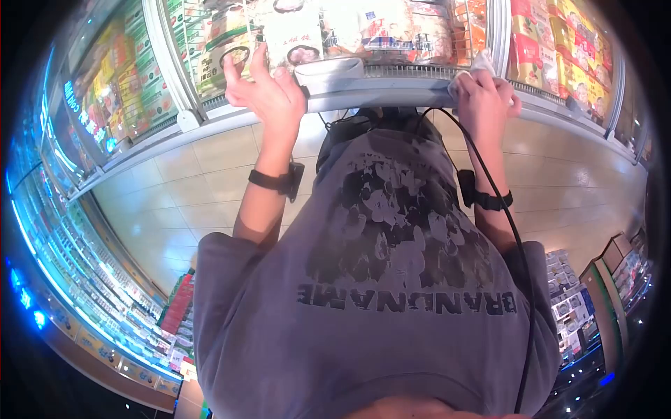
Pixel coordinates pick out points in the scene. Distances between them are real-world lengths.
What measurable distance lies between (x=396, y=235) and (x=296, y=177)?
24.4 cm

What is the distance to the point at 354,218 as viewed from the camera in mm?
261

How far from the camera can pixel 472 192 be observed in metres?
0.329

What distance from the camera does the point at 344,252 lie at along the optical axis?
223 mm

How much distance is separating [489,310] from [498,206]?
0.192 metres

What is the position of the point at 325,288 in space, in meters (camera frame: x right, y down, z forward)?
(-0.008, 0.072, 0.195)

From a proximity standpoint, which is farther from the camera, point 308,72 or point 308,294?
point 308,72

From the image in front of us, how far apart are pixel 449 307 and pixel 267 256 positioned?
222mm

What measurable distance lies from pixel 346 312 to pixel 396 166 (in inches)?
11.31

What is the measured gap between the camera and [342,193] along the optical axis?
0.999ft

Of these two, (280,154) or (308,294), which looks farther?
(280,154)

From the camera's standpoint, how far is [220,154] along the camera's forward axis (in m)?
1.697

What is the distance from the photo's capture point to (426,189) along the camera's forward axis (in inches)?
12.86

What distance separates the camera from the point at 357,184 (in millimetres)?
316

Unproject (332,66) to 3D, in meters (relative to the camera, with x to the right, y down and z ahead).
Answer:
(-0.002, -0.226, 0.279)

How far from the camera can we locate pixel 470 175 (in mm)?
328

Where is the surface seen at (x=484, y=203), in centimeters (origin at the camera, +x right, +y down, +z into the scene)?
(24.8, -1.3, 29.1)

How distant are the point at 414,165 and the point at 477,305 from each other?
29.8 centimetres

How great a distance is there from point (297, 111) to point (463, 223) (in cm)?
30.0

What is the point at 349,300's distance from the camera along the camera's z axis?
7.17 inches
